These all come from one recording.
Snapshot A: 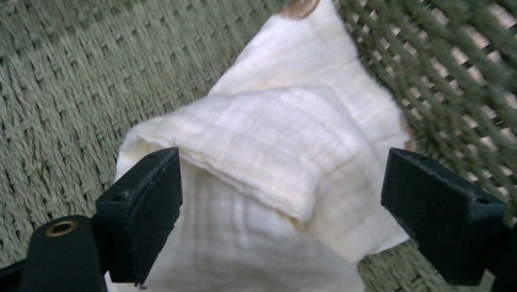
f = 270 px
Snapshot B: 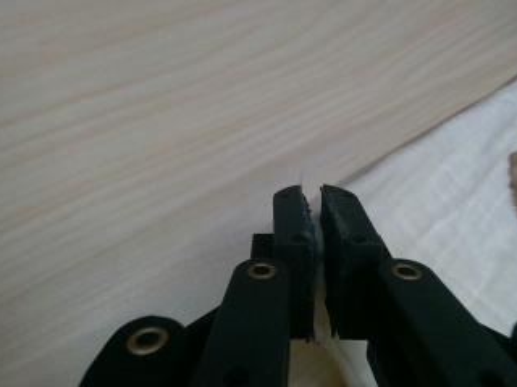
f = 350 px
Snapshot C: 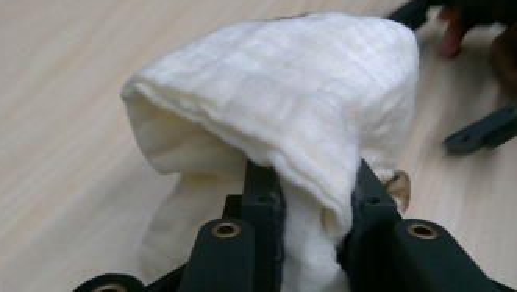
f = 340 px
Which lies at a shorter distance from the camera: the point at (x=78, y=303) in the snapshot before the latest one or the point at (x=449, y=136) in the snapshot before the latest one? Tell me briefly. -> The point at (x=78, y=303) in the snapshot before the latest one.
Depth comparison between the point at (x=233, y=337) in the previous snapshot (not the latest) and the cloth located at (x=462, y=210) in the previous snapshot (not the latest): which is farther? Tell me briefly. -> Probably the cloth located at (x=462, y=210) in the previous snapshot (not the latest).
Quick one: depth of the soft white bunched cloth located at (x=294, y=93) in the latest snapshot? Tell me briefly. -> Maybe 0.086 m.
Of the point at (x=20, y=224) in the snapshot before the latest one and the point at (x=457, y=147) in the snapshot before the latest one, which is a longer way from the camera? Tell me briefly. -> That's the point at (x=457, y=147) in the snapshot before the latest one.
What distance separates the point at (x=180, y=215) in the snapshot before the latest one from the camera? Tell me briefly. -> About 0.145 m.
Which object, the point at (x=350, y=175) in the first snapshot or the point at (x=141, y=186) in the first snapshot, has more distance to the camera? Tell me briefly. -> Farther: the point at (x=350, y=175) in the first snapshot
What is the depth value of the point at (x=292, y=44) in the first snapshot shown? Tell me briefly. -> About 0.150 m from the camera.
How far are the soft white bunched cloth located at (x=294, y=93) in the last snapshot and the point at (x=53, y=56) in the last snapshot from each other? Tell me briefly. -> Straight line: 0.185 m.
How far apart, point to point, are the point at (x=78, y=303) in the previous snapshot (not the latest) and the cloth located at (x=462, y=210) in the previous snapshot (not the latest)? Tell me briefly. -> Close to 0.154 m.
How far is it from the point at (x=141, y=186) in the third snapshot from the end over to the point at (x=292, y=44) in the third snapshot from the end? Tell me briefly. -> I get 0.116 m.
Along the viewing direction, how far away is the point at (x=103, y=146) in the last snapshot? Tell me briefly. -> Estimated at 0.179 m.
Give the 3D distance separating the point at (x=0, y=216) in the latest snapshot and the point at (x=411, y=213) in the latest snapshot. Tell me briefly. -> approx 0.198 m
